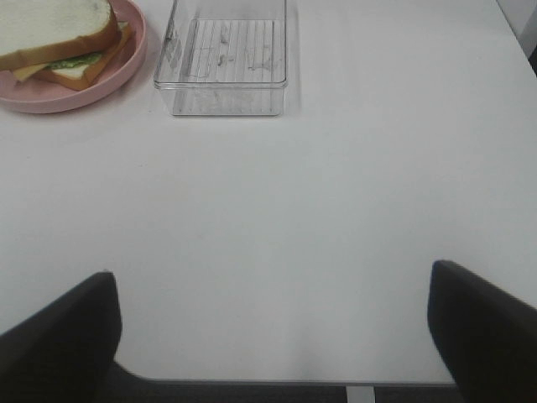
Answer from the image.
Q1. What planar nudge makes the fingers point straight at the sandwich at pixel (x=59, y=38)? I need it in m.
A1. left by 0.210 and up by 0.059

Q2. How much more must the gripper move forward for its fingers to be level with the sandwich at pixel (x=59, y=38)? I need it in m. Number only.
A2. 0.373

